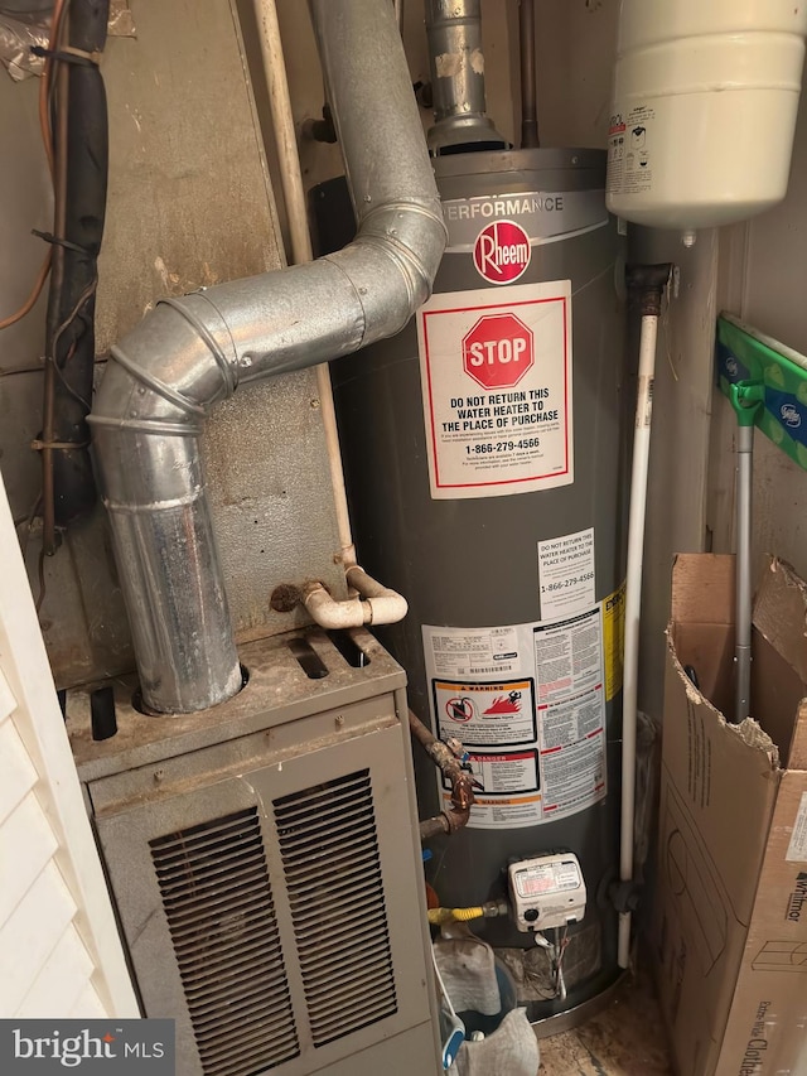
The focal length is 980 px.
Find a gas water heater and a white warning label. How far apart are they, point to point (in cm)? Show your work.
Gas water heater: pixel (510, 546), depth ≈ 158.0 cm
White warning label: pixel (525, 715), depth ≈ 166.9 cm
Offset across the image ≈ 29.0 cm
Depth offset = 166.9 − 158.0 = 8.9 cm
Distance = √(offset across the image² + depth offset²) = √(29.0² + 8.9²) = 30.3 cm
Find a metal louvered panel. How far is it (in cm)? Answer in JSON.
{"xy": [337, 903], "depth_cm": 138.0}
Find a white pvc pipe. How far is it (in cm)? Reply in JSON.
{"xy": [632, 617], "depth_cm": 173.0}
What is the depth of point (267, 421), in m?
1.389
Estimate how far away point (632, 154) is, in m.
1.383
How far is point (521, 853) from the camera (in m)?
1.761
